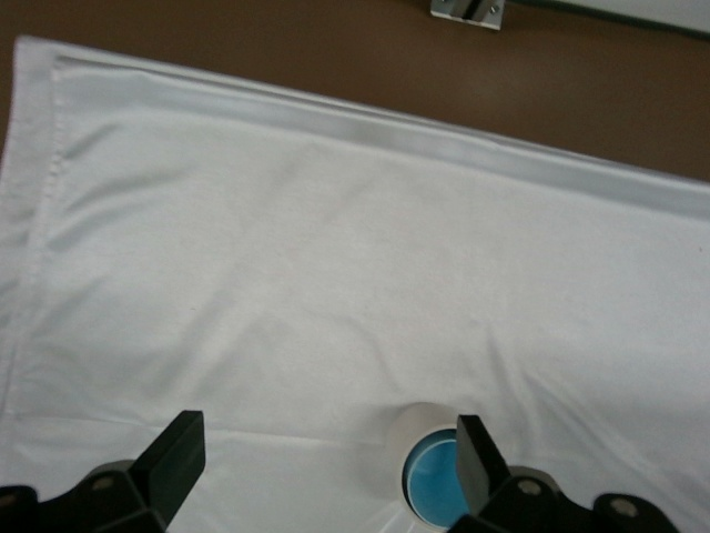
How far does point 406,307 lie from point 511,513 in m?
0.361

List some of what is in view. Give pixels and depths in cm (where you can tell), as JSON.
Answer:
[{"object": "white cloth", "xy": [333, 244], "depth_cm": 45.0}, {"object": "small metal bracket", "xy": [466, 9]}, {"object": "blue cup", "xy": [438, 486], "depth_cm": 36.8}, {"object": "white mug", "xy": [418, 428], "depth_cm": 40.5}]

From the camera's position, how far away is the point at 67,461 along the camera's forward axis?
16.42 inches

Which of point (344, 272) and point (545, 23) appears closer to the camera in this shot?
point (344, 272)

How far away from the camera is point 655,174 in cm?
48.4

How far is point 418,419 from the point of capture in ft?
1.380

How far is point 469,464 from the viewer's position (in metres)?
0.132

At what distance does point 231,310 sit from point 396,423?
0.206 meters

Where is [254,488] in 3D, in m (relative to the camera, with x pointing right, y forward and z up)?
(-0.105, 0.433, -0.220)

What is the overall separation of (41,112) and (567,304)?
0.583 metres

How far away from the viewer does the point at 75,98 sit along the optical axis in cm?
42.9

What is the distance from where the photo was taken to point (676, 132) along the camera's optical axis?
1.604 ft

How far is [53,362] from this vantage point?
0.419 metres

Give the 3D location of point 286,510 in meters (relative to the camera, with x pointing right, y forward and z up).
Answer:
(-0.073, 0.435, -0.243)

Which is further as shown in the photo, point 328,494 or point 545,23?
point 545,23

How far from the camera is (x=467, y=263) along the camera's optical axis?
1.516 ft

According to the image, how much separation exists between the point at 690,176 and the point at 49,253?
0.696 m
